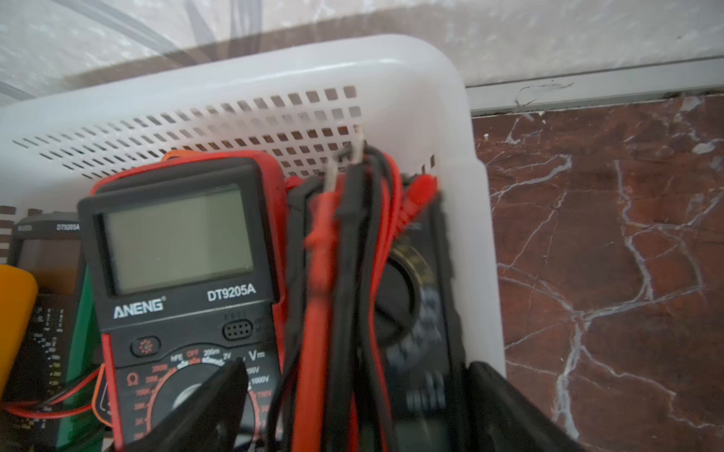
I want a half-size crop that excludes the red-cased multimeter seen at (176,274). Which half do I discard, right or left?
Left.
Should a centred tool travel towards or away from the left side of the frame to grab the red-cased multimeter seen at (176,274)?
Towards.
